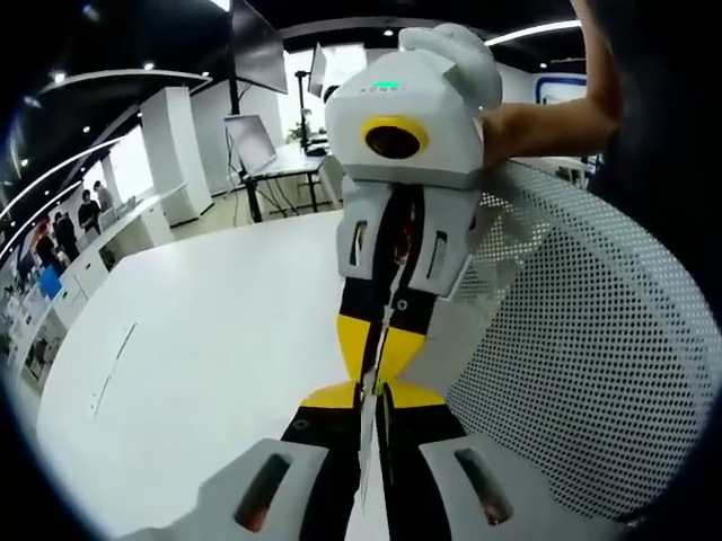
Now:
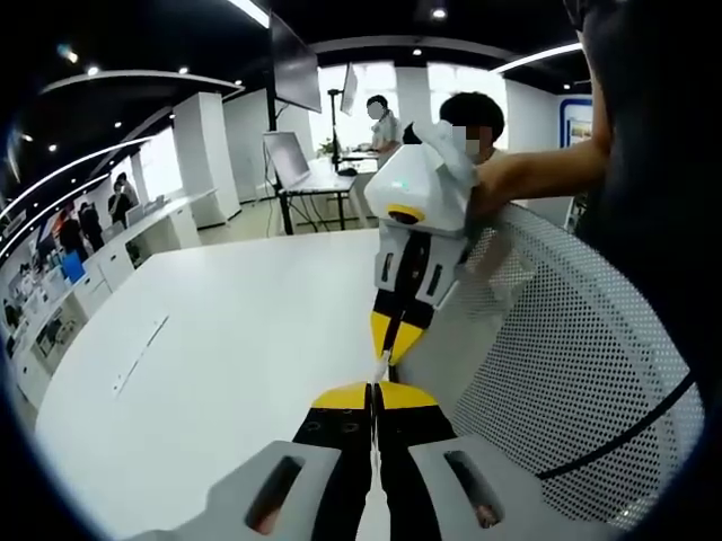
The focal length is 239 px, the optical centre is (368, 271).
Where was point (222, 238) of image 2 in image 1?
[194, 232]
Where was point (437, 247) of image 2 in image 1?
[435, 207]
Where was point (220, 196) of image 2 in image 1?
[191, 191]
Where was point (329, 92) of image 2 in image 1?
[297, 74]
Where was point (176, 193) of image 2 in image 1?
[147, 192]
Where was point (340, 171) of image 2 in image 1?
[308, 152]
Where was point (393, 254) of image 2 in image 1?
[366, 222]
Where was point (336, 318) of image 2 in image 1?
[308, 311]
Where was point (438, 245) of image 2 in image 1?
[436, 203]
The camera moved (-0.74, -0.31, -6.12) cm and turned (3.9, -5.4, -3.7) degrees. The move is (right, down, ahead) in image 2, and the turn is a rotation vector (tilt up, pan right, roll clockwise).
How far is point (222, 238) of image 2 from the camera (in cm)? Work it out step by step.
Match in image 1: (194, 232)
Lens distortion: too large to triangulate
Depth ≈ 311.0 cm
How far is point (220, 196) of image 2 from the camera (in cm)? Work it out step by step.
Match in image 1: (191, 191)
Lens distortion: too large to triangulate
Depth ≈ 362.6 cm
